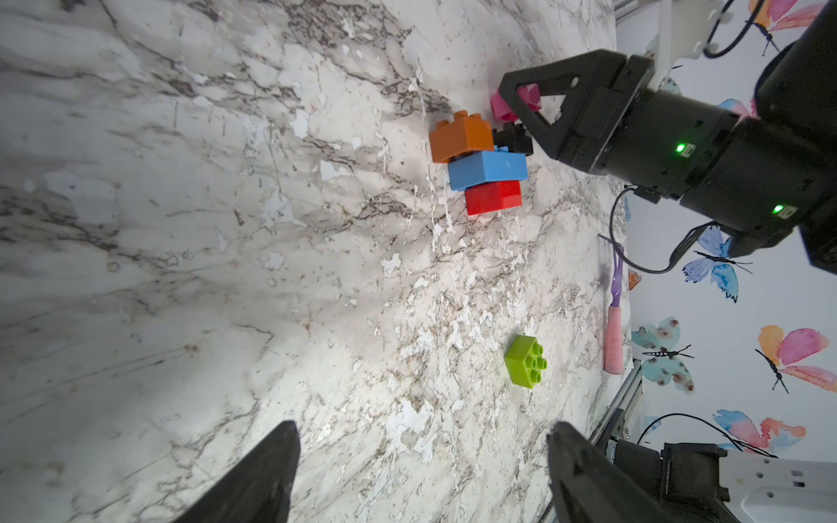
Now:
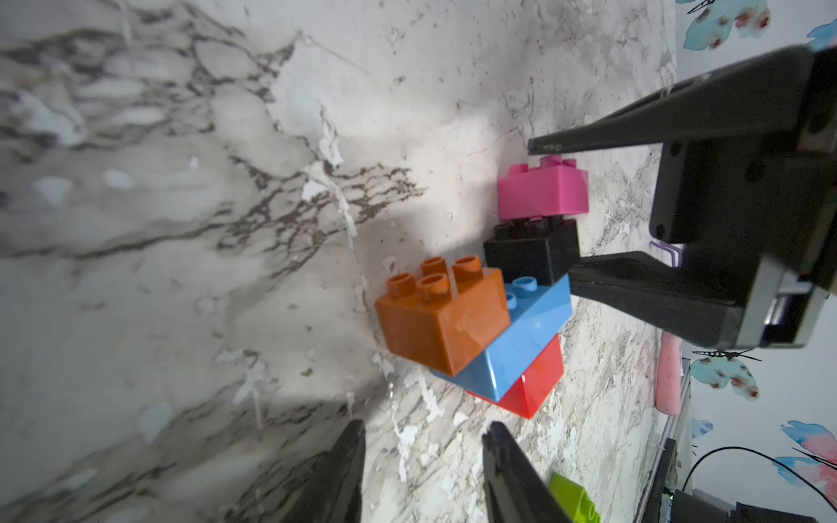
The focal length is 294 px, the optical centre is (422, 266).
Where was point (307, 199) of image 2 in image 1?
[410, 94]
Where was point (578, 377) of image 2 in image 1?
[536, 285]
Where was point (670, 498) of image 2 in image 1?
[615, 443]
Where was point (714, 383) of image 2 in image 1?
[660, 380]
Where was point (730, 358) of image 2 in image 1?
[671, 357]
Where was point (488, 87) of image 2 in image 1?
[488, 80]
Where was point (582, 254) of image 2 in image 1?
[542, 205]
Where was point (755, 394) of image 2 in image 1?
[691, 388]
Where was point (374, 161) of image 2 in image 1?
[435, 91]
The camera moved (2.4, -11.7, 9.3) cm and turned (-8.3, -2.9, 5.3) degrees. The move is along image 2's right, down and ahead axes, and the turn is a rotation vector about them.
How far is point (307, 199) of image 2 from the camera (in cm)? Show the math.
In image 1: (410, 94)
Lens distortion: small, but non-square pixels can throw off triangulation
Estimated depth ≈ 8.6 cm
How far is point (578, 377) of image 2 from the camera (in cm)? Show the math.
In image 1: (536, 285)
Lens distortion: small
With the camera's turn undone = (536, 285) rotated by (8.3, 2.9, -5.3) degrees = (553, 231)
Shift in y = 231 − 377 = -146 px
Pixels from centre = 231 − 266 = -35 px
Depth = (focal length × move down − pixels from centre × move ahead) / shift = (294 × (-11.7) − (-35) × 9.3) / (-146) = (-3439.8 − (-325.5)) / (-146) = -3114.3 / (-146) = 21.3 cm
